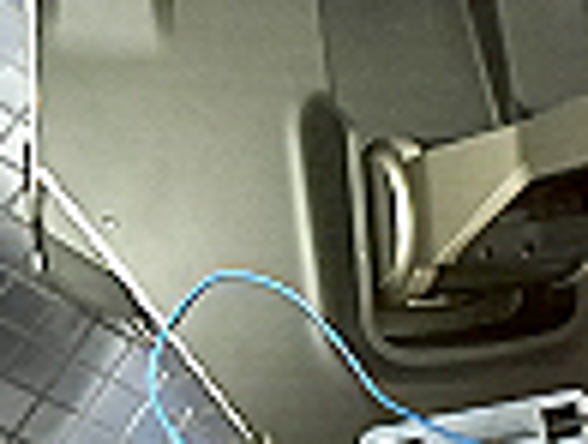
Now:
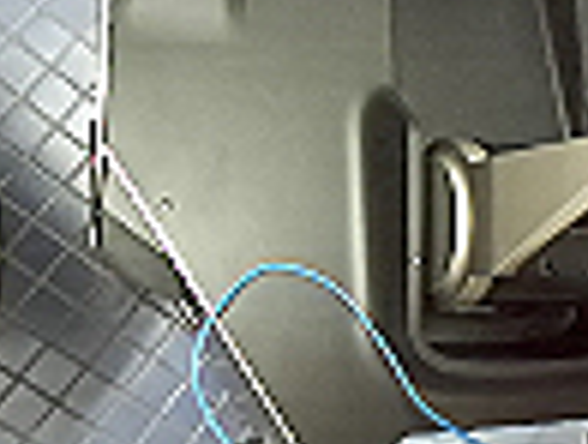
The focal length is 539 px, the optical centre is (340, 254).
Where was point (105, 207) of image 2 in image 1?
[46, 229]
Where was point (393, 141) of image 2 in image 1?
[332, 144]
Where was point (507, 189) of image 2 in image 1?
[441, 181]
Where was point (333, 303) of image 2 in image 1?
[287, 307]
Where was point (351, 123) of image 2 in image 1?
[290, 129]
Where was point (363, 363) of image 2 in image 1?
[321, 363]
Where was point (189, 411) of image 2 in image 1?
[153, 430]
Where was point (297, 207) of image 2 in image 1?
[242, 215]
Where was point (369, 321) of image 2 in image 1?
[324, 322]
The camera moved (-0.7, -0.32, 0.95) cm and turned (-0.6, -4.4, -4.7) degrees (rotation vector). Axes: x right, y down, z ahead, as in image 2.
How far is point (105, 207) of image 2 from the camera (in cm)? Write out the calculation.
Match in image 1: (46, 229)
Lens distortion: small
Corrected for the turn = (46, 229) rotated by (0.6, 4.4, 4.7) degrees = (101, 203)
Disparity in x = 101 - 105 = -4 px, too small to triangulate
Estimated depth ~ 38.9 cm
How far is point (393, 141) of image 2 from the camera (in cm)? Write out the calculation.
Match in image 1: (332, 144)
Lens distortion: small
Corrected for the turn = (332, 144) rotated by (0.6, 4.4, 4.7) degrees = (383, 139)
Disparity in x = 383 - 393 = -10 px
Pixels from centre = 383 - 340 = 43 px
Depth = (focal length * move right - pixels from centre * move ahead) / disparity = (539 * (-0.7) - 43 * 0.95) / (-10) = (-377.3 - 40.85) / (-10) = -418.15 / (-10) = 41.8 cm
